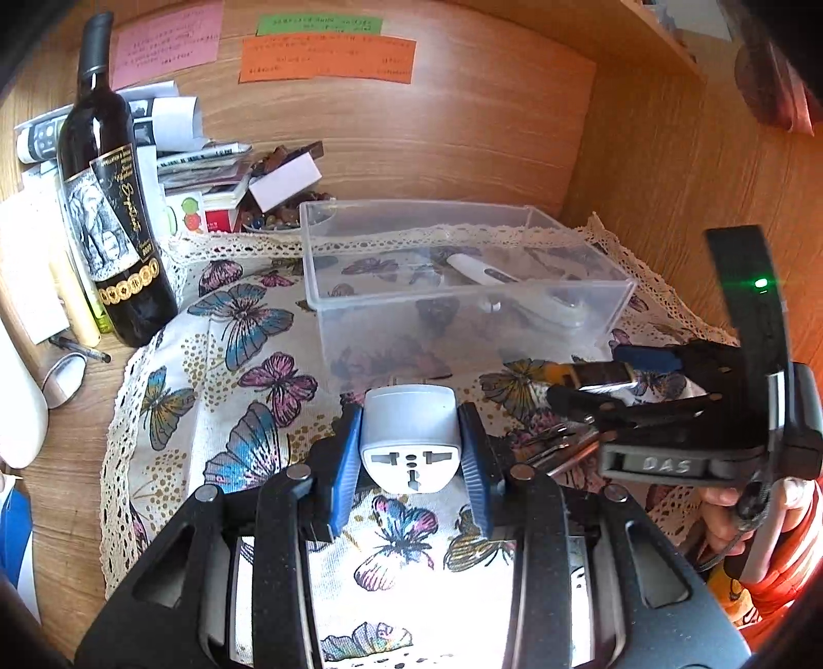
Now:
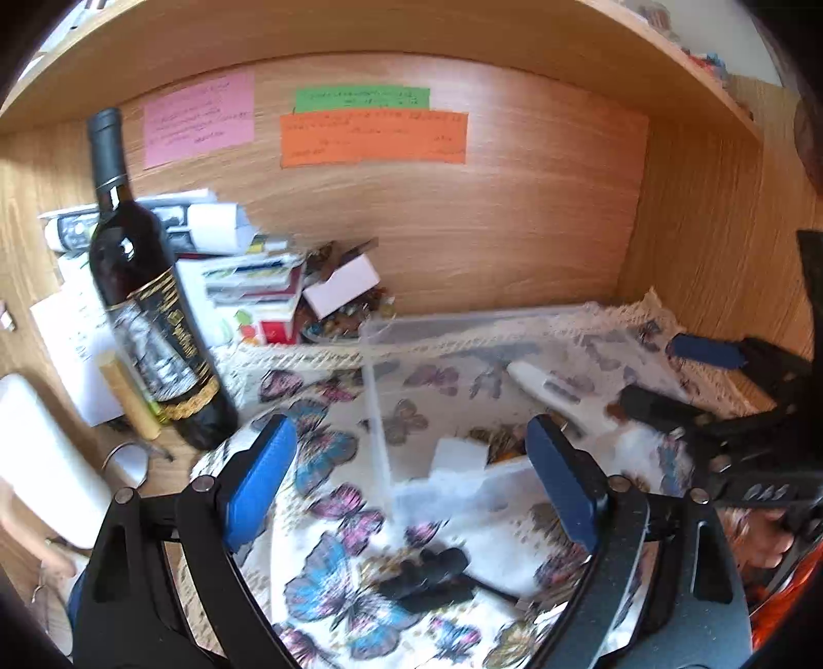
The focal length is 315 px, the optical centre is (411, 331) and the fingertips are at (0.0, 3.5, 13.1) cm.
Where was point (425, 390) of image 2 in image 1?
[364, 277]
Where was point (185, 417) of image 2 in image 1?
[124, 300]
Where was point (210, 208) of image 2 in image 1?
[173, 100]
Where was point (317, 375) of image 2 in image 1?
[257, 263]
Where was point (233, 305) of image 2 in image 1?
[182, 192]
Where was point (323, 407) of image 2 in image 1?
[261, 291]
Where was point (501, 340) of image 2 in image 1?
[443, 243]
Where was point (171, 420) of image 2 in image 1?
[111, 317]
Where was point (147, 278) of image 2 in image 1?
[108, 150]
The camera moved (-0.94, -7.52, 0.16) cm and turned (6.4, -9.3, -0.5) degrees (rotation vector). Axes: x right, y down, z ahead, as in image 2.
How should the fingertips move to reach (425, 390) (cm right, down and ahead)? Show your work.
Match in image 1: (364, 277)
Lens distortion: small
Corrected for the turn = (364, 277) rotated by (-6.4, 9.3, 0.5) degrees = (416, 313)
Shift in y = 313 - 390 = -77 px
Pixels from centre = 313 - 331 = -18 px
Depth = (focal length * move down - pixels from centre * move ahead) / shift = (315 * (-7.52) - (-18) * 0.16) / (-77) = (-2368.8 - (-2.88)) / (-77) = -2365.92 / (-77) = 30.7 cm
Right of the camera = (x - centre x) * depth / focal length = (425 - 411) * 30.7 / 315 = 1.4 cm
Down from the camera = (y - centre y) * depth / focal length = (390 - 331) * 30.7 / 315 = 5.8 cm
Offset = (right, down, depth) - fingertips = (1.4, 5.8, 30.7) - (0.0, 3.5, 13.1) = (1.4, 2.3, 17.6) cm
Between the fingers? no
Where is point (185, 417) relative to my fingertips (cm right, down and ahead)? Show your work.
Match in image 1: (124, 300)
Lens distortion: too large to triangulate
Depth: about 20.1 cm
Right of the camera: about -18.4 cm
Down from the camera: about 7.0 cm
Offset = (right, down, depth) - fingertips = (-18.4, 7.0, 20.1) - (0.0, 3.5, 13.1) = (-18.4, 3.5, 7.0) cm
Between the fingers? no
